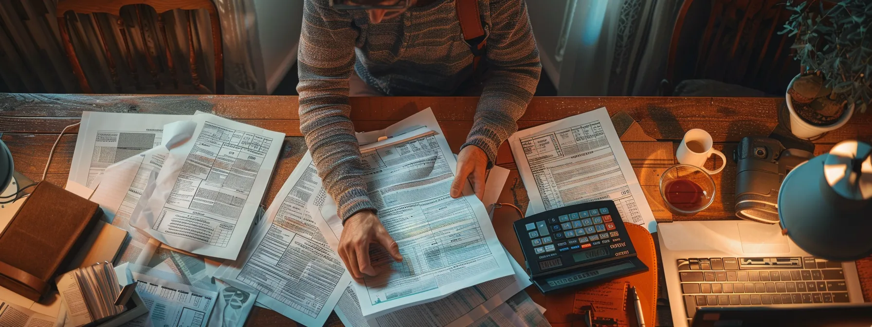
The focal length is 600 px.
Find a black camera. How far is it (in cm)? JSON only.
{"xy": [762, 176], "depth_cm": 92.0}
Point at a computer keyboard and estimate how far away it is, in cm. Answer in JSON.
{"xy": [759, 281], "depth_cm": 86.3}
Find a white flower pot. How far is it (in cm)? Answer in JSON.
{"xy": [808, 127], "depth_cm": 93.7}
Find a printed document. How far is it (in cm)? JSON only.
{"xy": [419, 225], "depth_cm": 88.7}
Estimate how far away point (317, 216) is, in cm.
92.9
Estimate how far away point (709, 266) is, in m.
0.88
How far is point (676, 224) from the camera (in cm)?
91.3
